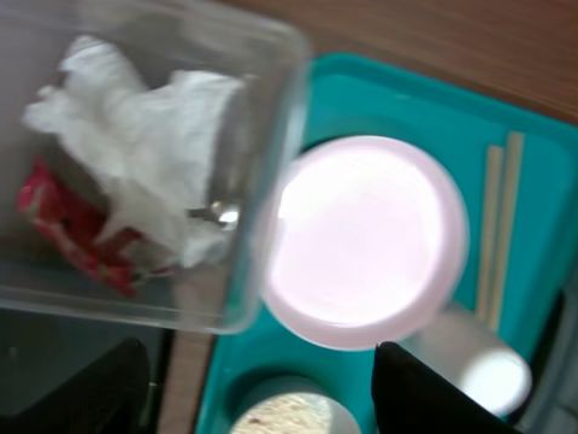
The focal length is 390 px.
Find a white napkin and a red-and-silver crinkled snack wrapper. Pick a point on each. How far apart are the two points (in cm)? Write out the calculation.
White napkin: pixel (136, 133), depth ≈ 27.0 cm
Red-and-silver crinkled snack wrapper: pixel (66, 218), depth ≈ 26.5 cm
Gap across the image ≈ 7.5 cm
Depth gap = 27.0 − 26.5 = 0.5 cm
Distance = √(gap across the image² + depth gap²) = √(7.5² + 0.5²) = 7.5 cm
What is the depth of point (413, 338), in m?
0.353
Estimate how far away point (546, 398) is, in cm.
36.3
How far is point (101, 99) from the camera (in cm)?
26.8
